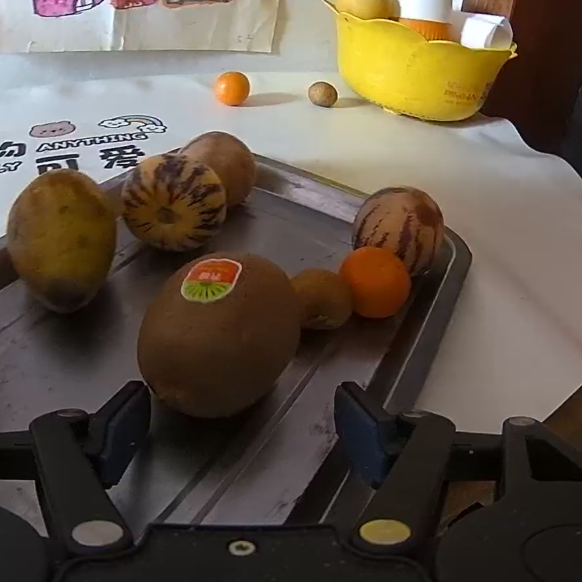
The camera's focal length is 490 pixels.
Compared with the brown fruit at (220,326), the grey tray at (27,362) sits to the left in the photo.
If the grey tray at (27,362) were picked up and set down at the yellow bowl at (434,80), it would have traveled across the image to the right.
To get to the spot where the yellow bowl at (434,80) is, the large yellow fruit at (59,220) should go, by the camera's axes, 10.2 inches right, 6.5 inches up and 8.9 inches forward.
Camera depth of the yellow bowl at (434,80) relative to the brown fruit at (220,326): farther.
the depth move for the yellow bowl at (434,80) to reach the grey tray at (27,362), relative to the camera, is closer
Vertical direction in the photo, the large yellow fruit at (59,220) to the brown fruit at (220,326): down.
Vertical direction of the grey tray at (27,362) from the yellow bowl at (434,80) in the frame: down
